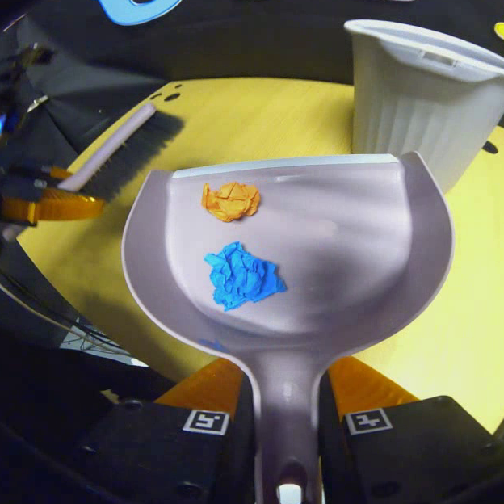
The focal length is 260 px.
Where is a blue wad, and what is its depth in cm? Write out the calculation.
Location: (241, 277)
Edge pixels: (212, 285), (271, 261)
Size in the image = sqrt((271 - 212)^2 + (285 - 261)^2) = 64 px
Actual size ≈ 4.1 cm
Depth = focal length * actual size / size in the image = 260 * 4.1 / 64 = 16.7 cm
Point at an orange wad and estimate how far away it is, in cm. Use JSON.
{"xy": [230, 200], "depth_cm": 17.3}
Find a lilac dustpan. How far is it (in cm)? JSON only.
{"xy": [329, 261], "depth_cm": 15.8}
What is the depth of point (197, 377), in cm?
9.5
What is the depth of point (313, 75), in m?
0.540
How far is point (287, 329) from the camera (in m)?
0.141
